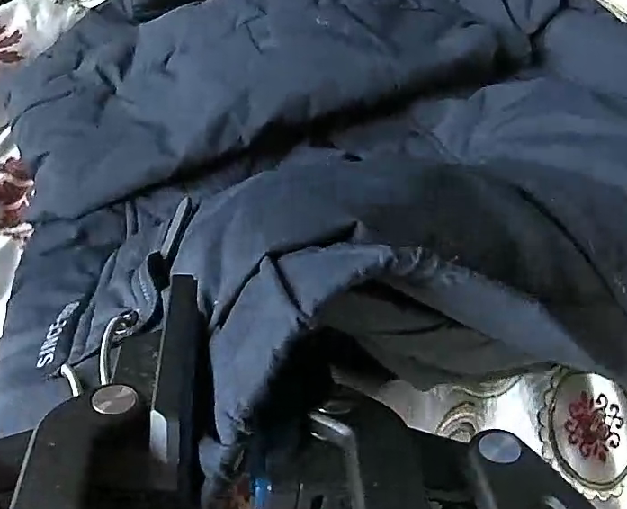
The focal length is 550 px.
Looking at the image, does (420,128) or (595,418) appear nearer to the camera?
(595,418)

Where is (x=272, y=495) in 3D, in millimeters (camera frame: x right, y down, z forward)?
(-5, 36, 77)

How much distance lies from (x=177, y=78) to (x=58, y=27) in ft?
1.025

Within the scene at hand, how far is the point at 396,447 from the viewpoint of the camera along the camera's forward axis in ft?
0.257

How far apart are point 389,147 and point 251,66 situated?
0.350 ft

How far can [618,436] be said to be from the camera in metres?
0.247

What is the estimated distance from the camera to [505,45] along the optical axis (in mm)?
391

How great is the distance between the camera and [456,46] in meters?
0.370

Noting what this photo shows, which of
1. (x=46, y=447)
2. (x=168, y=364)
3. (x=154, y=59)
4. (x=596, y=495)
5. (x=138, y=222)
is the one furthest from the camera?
(x=154, y=59)

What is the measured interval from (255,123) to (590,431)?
10.57 inches

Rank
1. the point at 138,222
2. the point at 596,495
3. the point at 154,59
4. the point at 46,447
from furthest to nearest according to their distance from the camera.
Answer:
the point at 154,59 → the point at 138,222 → the point at 596,495 → the point at 46,447

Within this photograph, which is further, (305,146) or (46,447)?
(305,146)

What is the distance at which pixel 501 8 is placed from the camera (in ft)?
1.367

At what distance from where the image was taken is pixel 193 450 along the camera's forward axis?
8.0 centimetres

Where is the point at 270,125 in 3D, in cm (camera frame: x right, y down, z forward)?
(-2.6, -8.1, 33.9)

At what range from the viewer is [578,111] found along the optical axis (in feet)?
1.013

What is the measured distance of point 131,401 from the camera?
0.266ft

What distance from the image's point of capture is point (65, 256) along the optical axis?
31.2 centimetres

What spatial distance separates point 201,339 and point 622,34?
1.364 ft

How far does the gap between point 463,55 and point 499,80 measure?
0.040 m

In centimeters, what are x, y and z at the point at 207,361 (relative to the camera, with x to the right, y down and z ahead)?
(-1.8, 1.9, 9.7)

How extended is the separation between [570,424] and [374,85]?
23.9cm

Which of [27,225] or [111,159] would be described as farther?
[27,225]
